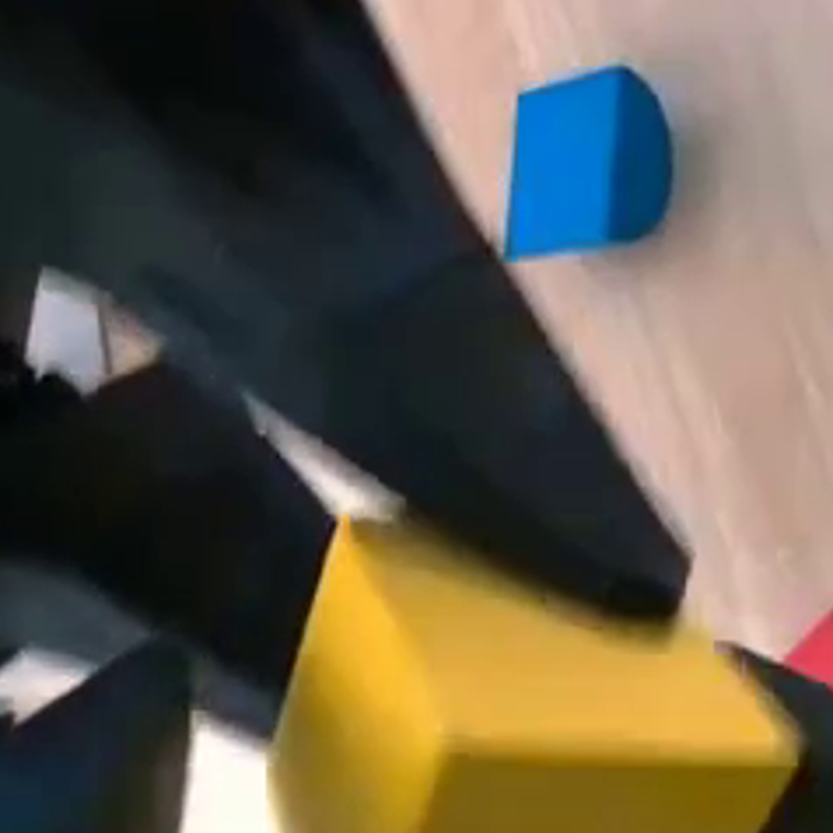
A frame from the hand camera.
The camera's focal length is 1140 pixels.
Query: A horizontal line sweeps down the photo from the top edge. Which of the yellow block at (537,757) or the blue block at (589,180) does it touch first?
Result: the blue block
Query: Scrolling through this picture from its upper end, which of the yellow block at (537,757) or the blue block at (589,180) do you come across first?
Result: the blue block
Query: Sorting detections by x ascending, would the blue block at (589,180) come before or after an object sitting exactly at the image centre?
Result: after
